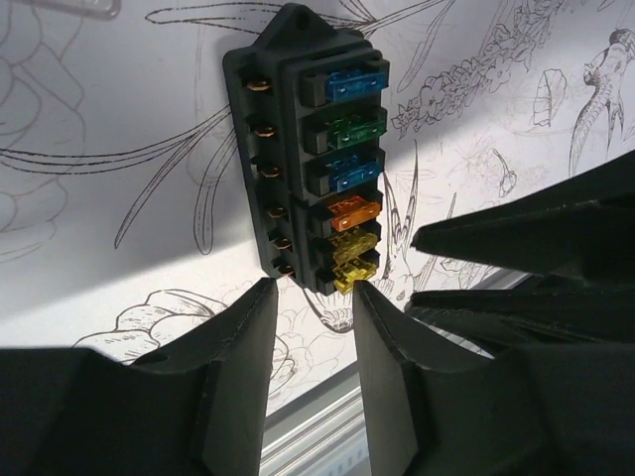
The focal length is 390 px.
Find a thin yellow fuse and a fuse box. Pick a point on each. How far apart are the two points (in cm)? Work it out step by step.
Thin yellow fuse: pixel (351, 243), depth ≈ 14.8 cm
Fuse box: pixel (305, 86), depth ≈ 11.1 cm
Gap across the image ≈ 4.8 cm
Depth gap = 14.8 - 11.1 = 3.7 cm
Total distance = √(gap across the image² + depth gap²) = √(4.8² + 3.7²) = 6.1 cm
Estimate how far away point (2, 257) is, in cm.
11.4
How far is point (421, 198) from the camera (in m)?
0.222
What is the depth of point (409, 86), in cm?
17.4
